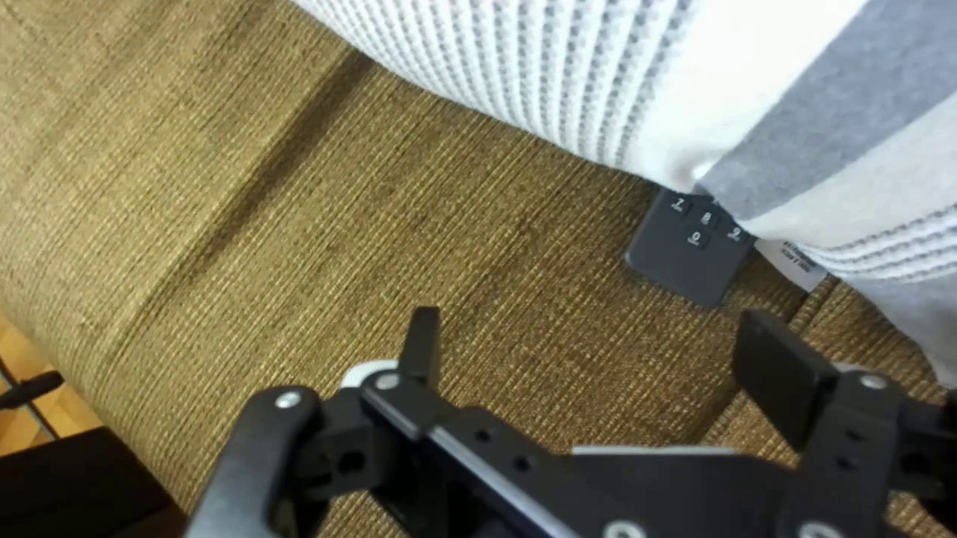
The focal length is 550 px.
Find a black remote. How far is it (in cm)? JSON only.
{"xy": [684, 257], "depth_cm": 23.3}
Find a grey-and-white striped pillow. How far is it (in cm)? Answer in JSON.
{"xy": [785, 142], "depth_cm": 14.6}
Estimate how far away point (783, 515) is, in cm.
7.3
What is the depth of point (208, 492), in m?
0.084
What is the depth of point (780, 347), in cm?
13.6
